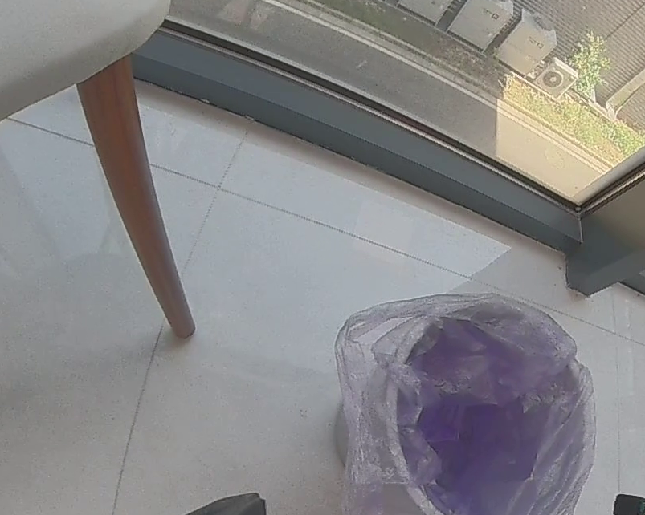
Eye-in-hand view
Camera distance of the spot at 454,323?

Roughly 33.9 cm.

Quick one: depth of the spot at 495,201?

About 68.1 cm from the camera.

Compute the depth of the spot at 138,345 in camera coordinates.

About 49.5 cm.

camera to the spot at 514,502 longer than camera to the spot at 543,404?

no

distance from the spot at 495,201 to the spot at 543,404?

That's roughly 42.8 cm.

What is the direct line distance between the spot at 138,345 and the spot at 454,323?

I'd say 37.1 cm.

